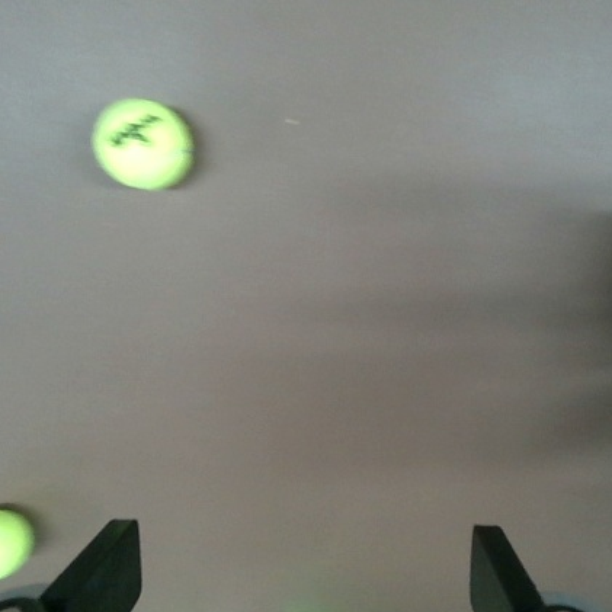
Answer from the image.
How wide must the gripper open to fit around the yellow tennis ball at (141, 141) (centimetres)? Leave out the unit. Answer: 7.5
